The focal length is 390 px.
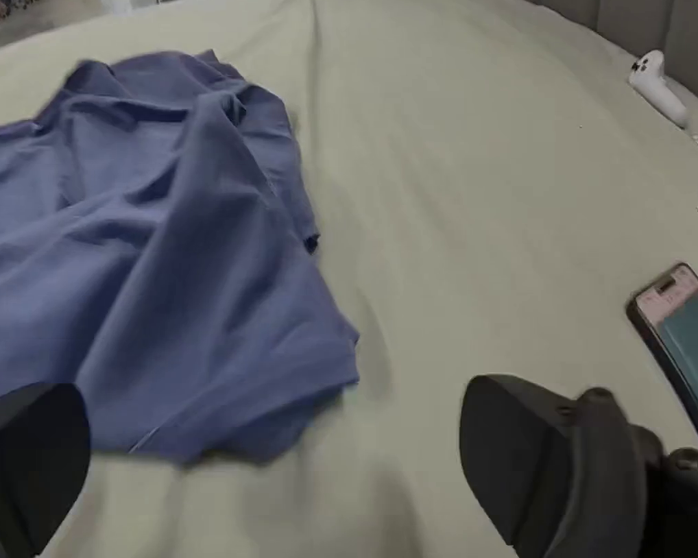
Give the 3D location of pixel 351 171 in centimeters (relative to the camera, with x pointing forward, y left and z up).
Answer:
(25.7, -0.3, 7.2)

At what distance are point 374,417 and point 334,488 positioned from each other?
3.3cm

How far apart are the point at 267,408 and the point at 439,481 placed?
73 millimetres

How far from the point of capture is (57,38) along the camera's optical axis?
0.546 meters

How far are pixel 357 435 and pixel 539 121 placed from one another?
30.6cm

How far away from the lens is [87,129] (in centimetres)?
25.1

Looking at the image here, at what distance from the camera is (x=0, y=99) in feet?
1.150

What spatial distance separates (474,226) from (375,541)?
0.174 metres

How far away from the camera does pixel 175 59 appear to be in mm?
308

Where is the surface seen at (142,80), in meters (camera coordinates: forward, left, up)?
(0.296, 0.191, 0.184)

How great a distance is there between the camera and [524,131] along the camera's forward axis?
30.1 cm

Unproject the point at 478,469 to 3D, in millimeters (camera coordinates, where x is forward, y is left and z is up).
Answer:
(83, -31, -45)

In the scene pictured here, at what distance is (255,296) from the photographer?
14.6cm

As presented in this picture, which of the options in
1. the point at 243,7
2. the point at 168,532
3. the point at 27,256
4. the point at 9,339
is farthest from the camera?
the point at 243,7

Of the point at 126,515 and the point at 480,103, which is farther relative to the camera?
the point at 480,103

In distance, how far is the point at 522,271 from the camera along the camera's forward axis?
8.21 inches

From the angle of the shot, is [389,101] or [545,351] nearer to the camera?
[545,351]

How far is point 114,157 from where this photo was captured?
241 mm

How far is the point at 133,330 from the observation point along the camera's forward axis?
5.86 inches

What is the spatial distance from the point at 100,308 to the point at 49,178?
0.151m

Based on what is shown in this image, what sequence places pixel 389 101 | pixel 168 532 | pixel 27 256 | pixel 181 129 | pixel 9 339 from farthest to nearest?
1. pixel 389 101
2. pixel 181 129
3. pixel 27 256
4. pixel 9 339
5. pixel 168 532

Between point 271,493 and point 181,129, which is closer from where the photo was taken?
point 271,493

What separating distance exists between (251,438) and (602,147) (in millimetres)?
347
